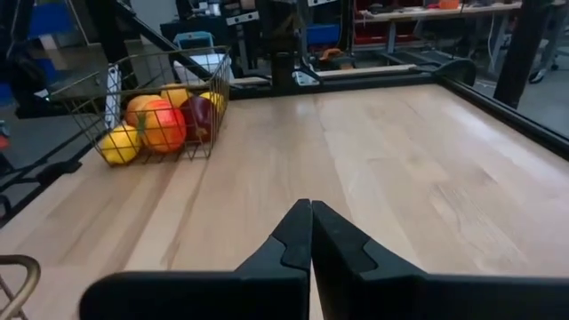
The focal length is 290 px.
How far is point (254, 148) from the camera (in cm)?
47.5
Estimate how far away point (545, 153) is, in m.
0.40
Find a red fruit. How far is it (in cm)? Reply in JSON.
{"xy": [198, 108], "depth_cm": 48.3}
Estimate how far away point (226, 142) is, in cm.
49.8
